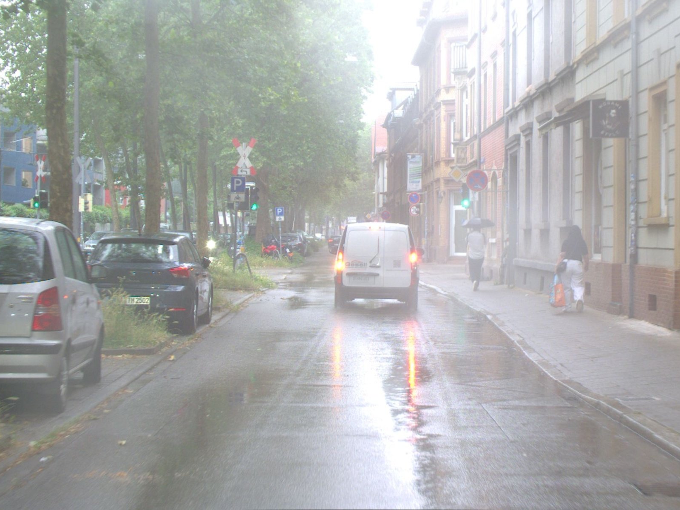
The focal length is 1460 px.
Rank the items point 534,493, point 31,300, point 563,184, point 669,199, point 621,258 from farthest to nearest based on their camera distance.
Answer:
1. point 563,184
2. point 621,258
3. point 669,199
4. point 31,300
5. point 534,493

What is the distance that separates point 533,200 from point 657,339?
1857cm

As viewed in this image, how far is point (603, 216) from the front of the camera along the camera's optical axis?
28006 millimetres

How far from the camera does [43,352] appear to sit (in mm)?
11369

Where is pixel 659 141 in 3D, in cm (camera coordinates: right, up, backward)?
(494, 175, -2245)

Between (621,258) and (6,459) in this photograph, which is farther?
(621,258)

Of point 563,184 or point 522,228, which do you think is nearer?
point 563,184

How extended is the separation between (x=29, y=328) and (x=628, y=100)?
51.8 ft

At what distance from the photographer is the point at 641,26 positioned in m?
23.5

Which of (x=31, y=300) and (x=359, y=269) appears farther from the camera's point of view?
(x=359, y=269)

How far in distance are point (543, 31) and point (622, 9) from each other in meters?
11.5

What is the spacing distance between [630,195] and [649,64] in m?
2.83

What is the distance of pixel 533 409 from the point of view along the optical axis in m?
12.7

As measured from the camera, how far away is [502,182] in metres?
45.6

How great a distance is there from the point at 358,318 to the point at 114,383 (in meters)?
15.6

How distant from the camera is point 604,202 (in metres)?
28.0

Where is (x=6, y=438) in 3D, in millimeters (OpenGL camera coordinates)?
(-2175, -1189, -9540)

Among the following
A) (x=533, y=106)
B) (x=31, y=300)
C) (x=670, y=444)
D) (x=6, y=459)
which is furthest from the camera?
(x=533, y=106)

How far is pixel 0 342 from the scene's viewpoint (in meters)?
11.4

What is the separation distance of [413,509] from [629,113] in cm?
1617

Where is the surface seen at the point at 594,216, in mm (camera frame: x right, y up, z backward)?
(4969, 755, -28386)

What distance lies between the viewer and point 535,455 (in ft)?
33.1

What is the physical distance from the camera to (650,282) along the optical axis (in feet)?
74.5
